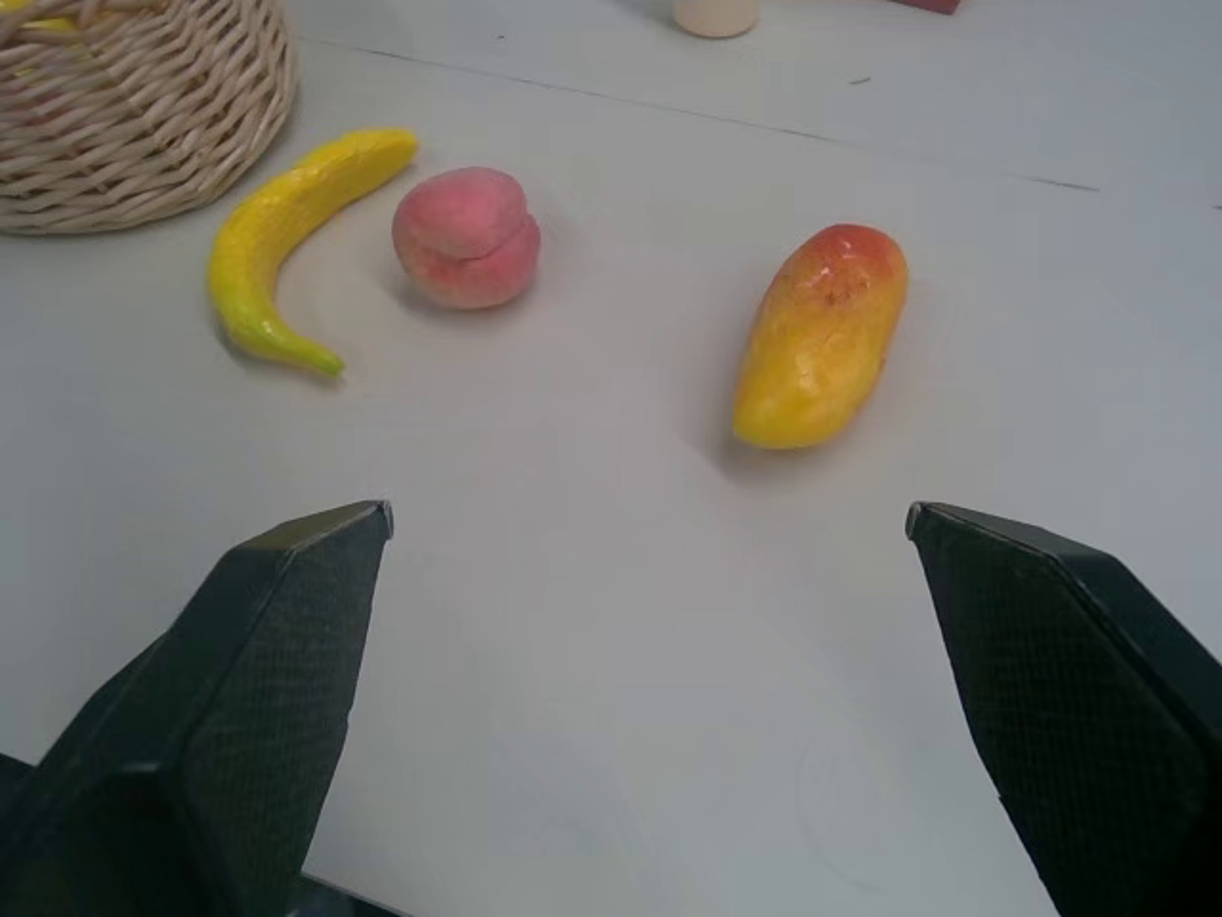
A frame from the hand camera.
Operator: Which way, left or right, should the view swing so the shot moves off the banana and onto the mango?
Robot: right
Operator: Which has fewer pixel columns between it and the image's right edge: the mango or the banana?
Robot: the mango
